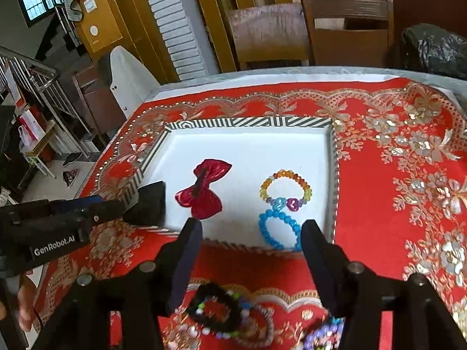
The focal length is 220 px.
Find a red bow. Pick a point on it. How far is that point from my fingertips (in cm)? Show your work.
Where the fingertips would meet: at (251, 227), depth ≈ 12.9 cm
Red bow: at (197, 197), depth ≈ 33.0 cm
Ahead = object depth - fingertip depth = 33.0 - 12.9 = 20.1 cm
Right of the fingertips ≈ -8.0 cm
Down from the fingertips ≈ 1.1 cm
Total distance = √(ahead² + right² + down²) = √(20.1² + (-8.0)² + 1.1²) = 21.7 cm
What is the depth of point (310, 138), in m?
0.378
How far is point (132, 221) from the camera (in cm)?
27.7
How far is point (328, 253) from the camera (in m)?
0.090
